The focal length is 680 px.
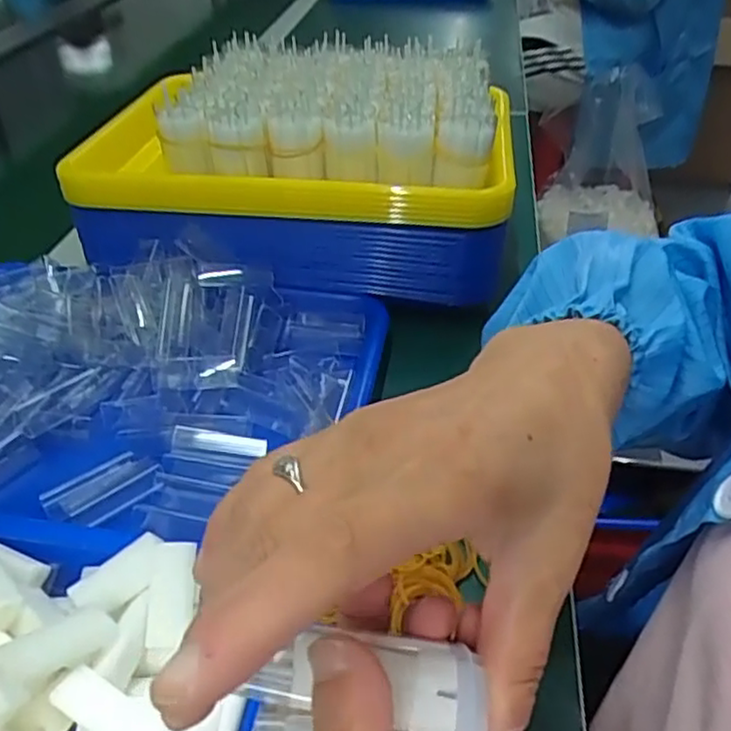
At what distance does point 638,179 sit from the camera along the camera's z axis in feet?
5.881

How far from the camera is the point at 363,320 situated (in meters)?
0.505

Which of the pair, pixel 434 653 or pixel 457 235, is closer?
pixel 434 653

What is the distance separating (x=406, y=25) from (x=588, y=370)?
1.451 m

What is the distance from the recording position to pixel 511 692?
18.6cm

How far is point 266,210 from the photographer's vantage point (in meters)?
0.477

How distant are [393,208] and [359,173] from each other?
0.052 meters

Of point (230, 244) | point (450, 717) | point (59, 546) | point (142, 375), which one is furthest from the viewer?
point (230, 244)

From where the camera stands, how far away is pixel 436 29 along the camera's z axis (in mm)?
1300

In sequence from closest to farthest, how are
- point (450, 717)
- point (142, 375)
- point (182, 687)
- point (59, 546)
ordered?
point (182, 687)
point (450, 717)
point (59, 546)
point (142, 375)

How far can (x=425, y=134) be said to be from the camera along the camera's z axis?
18.51 inches

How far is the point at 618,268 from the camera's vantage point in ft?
0.931

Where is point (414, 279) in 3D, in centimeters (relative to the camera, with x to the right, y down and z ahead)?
(3.7, -6.4, 50.2)

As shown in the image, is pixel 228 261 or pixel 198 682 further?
pixel 228 261

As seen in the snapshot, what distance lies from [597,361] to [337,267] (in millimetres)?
302

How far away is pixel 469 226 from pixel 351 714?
0.361 metres

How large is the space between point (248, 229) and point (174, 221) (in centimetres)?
5.6

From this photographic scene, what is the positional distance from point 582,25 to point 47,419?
4.981ft

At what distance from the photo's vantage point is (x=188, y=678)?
0.427 feet

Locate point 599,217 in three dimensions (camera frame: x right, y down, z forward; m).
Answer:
(0.593, -0.376, 1.712)

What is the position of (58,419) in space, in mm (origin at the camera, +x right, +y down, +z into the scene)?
(-191, 33, 420)

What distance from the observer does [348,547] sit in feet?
0.481
